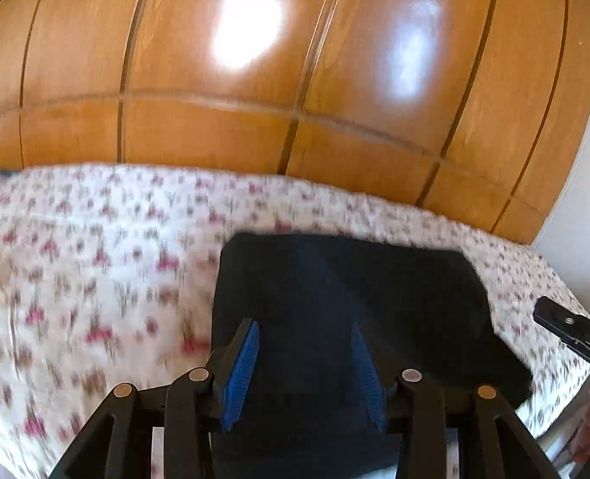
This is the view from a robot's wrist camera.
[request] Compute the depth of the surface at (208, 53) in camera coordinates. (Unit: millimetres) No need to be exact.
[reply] about 403 mm
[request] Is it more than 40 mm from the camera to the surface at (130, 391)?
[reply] yes
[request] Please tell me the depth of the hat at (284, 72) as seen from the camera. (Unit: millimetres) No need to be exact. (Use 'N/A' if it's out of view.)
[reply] N/A
